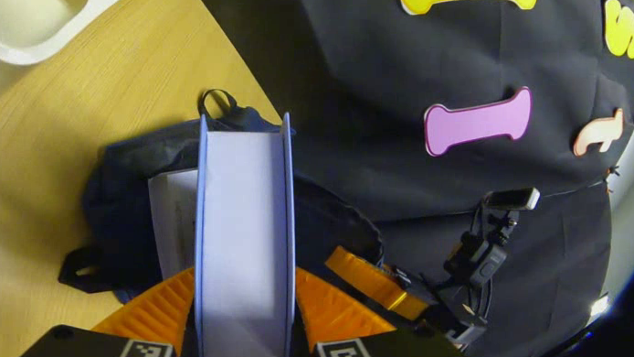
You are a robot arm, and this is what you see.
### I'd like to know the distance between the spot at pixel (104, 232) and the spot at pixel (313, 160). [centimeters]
60.6 centimeters

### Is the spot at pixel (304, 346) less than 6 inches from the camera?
yes

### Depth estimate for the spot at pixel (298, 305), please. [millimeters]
116 millimeters

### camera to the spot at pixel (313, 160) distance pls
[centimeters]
79.7 centimeters

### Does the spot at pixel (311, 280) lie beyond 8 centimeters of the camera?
yes

